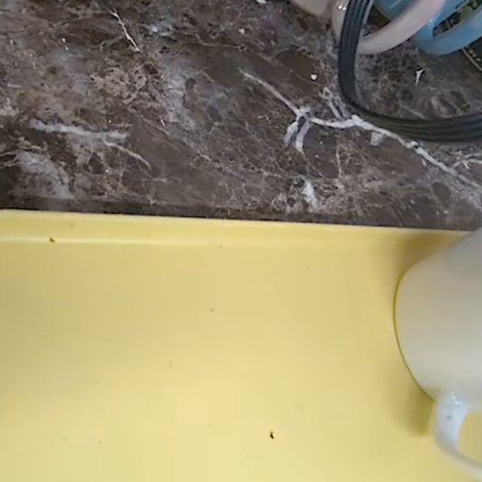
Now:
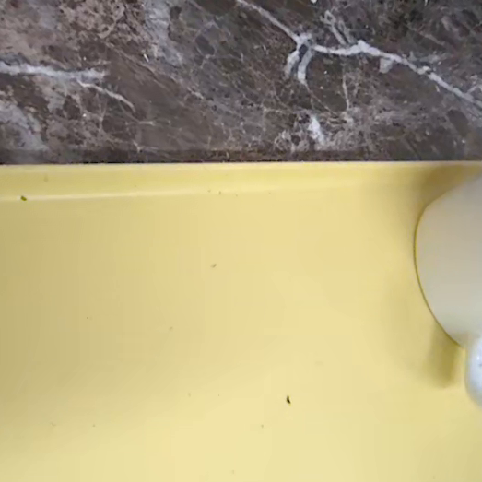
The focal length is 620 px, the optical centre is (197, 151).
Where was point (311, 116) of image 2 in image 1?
[305, 181]
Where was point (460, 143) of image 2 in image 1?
[442, 213]
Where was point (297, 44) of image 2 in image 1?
[296, 116]
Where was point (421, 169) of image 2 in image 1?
[403, 235]
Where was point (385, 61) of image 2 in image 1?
[376, 134]
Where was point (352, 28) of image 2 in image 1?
[348, 103]
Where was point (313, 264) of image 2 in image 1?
[301, 314]
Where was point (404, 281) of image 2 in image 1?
[383, 336]
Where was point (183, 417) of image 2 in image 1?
[178, 443]
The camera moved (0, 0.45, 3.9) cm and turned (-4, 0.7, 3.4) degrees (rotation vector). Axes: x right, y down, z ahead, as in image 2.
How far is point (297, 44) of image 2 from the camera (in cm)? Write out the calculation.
In image 1: (296, 116)
Lens distortion: small, but non-square pixels can throw off triangulation
Depth by eye: about 33.1 cm
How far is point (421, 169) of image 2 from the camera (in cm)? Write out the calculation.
In image 1: (403, 235)
Lens distortion: small, but non-square pixels can throw off triangulation
Depth by eye: about 32.8 cm
